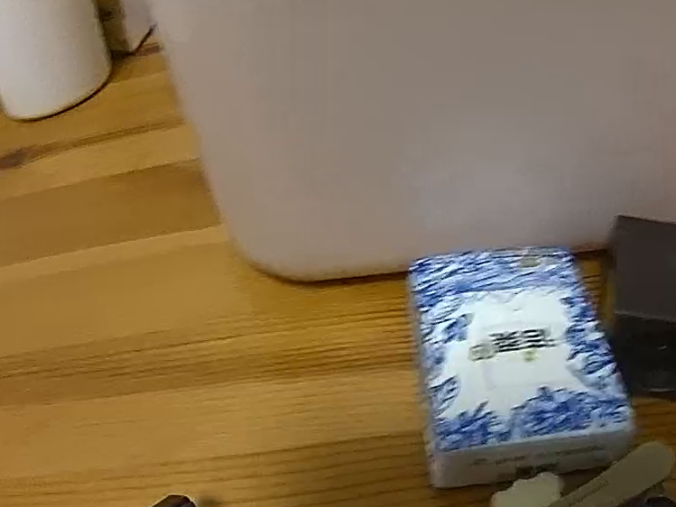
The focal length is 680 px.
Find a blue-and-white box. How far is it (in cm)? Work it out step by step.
Location: (514, 363)
Edges: (420, 375), (612, 353)
Size in pixels = √((612 - 420)² + (375 - 353)²) = 193 px
Actual size ≈ 4.8 cm
Distance = focal length · actual size / size in pixels = 680 · 4.8 / 193 = 16.9 cm
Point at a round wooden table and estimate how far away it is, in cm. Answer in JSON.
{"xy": [58, 331], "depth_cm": 20.1}
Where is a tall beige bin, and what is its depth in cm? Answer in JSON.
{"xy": [556, 59], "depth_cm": 14.7}
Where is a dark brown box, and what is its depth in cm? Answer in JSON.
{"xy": [673, 314], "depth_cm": 15.8}
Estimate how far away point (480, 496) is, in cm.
16.1
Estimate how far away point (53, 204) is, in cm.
24.8
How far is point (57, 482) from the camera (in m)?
0.164
